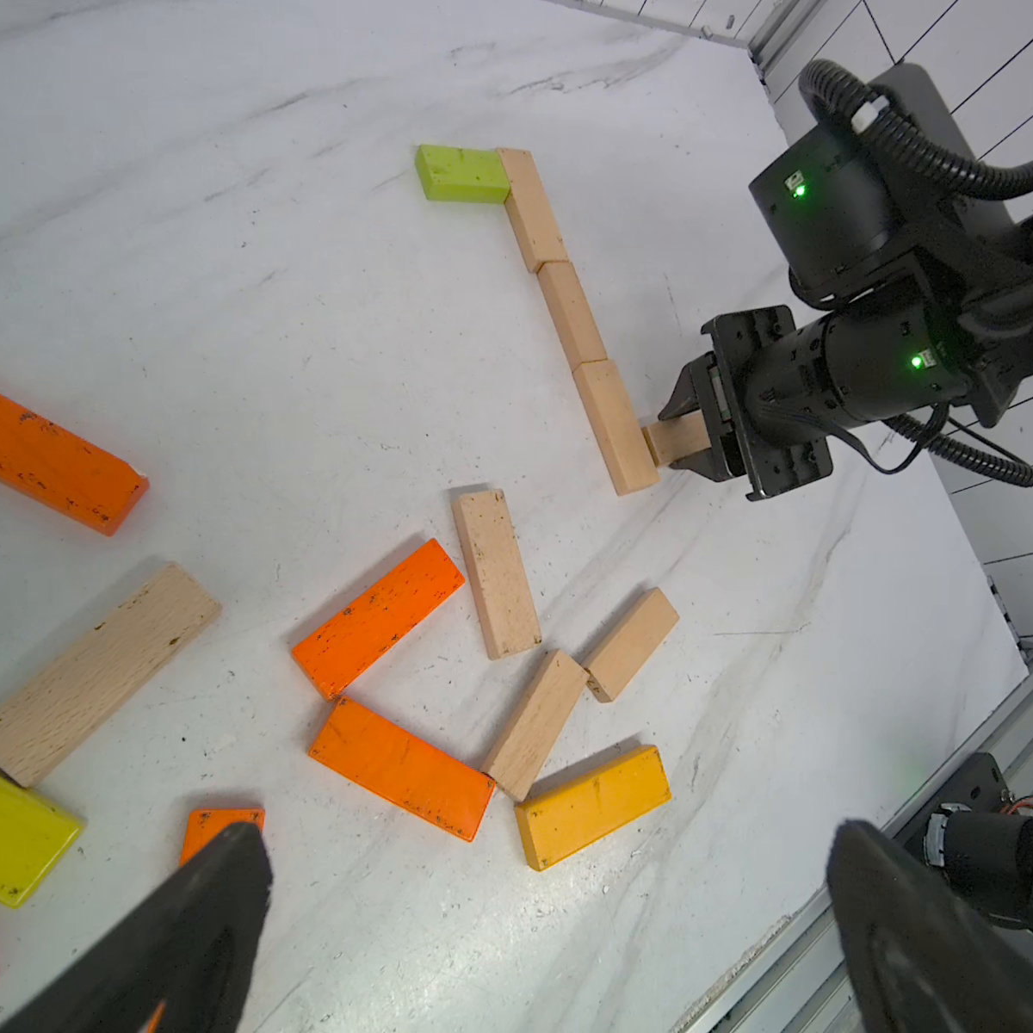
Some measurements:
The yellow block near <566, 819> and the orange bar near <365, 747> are 0.113 m apart.
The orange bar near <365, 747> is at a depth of 0.272 m.
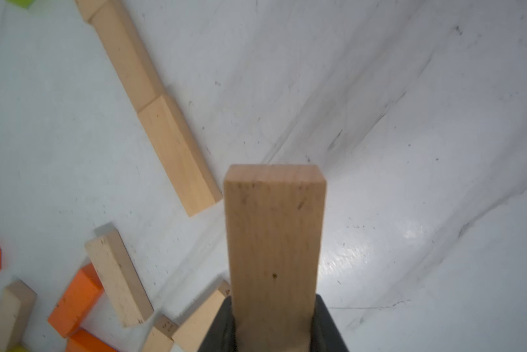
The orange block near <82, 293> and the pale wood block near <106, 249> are 0.062 m apart.
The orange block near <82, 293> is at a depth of 0.222 m.
